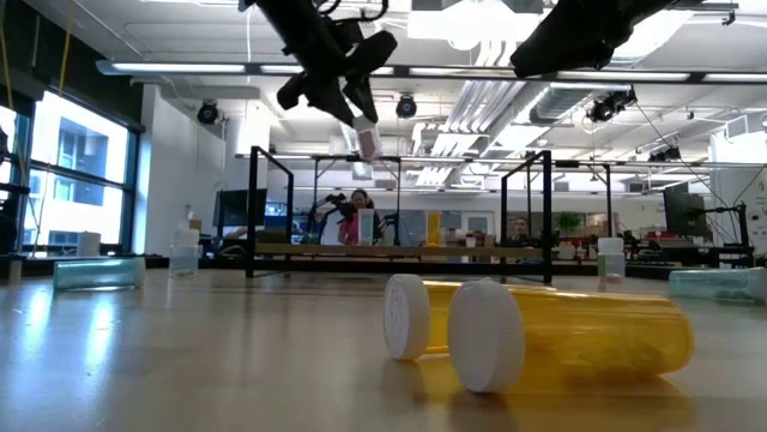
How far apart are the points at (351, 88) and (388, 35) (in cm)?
7.7
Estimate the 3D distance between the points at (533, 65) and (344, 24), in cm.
25.5
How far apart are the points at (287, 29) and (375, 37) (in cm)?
10.6
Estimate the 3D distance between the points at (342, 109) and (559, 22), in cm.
30.1
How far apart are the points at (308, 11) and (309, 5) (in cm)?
0.8
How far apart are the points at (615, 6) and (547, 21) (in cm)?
7.4
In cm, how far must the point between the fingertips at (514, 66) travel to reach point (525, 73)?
2.0
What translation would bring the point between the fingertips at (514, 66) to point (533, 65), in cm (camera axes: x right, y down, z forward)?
2.3, -0.5, 0.9
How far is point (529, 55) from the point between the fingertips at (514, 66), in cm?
2.9
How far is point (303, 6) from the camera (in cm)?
45.9
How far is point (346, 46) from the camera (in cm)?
51.0
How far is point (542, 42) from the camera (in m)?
0.358
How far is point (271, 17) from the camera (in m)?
0.461
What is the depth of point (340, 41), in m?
0.514
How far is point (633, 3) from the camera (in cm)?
29.2
